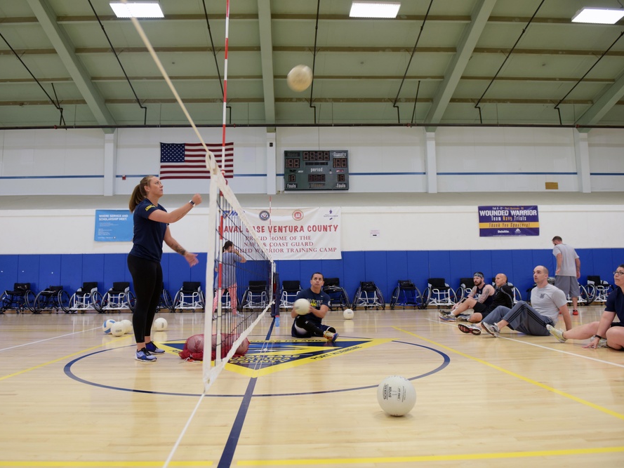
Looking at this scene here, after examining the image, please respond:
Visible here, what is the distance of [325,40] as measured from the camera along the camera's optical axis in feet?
40.3

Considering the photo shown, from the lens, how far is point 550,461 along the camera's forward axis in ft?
6.59

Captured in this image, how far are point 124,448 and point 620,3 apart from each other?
15856 millimetres

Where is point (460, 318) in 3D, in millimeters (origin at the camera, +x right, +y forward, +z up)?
(3341, 9250, -1919)

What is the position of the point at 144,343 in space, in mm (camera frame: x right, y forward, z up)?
(-1919, 4564, -1256)

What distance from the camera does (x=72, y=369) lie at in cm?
415

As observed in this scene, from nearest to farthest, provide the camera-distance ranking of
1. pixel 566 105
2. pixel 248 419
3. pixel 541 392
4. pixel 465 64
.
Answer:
pixel 248 419, pixel 541 392, pixel 465 64, pixel 566 105

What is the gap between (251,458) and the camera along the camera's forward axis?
6.58 feet

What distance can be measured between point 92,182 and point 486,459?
49.4 ft

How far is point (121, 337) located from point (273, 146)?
29.6 ft

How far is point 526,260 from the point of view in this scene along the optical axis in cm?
1422

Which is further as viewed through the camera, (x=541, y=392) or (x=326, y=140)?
(x=326, y=140)

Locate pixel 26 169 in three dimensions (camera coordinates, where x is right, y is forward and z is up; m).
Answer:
(-10.17, 14.01, 2.30)

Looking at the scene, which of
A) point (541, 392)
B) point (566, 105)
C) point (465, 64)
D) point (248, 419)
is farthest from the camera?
point (566, 105)

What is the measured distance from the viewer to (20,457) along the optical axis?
1998 mm

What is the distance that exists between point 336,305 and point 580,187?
9.96 metres

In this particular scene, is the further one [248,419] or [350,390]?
[350,390]

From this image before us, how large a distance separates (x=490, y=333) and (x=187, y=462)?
568cm

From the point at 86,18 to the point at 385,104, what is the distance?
9713 millimetres

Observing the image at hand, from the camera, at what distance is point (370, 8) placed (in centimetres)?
1098

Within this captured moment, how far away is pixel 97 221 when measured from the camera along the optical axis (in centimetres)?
1338

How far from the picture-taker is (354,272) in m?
13.9
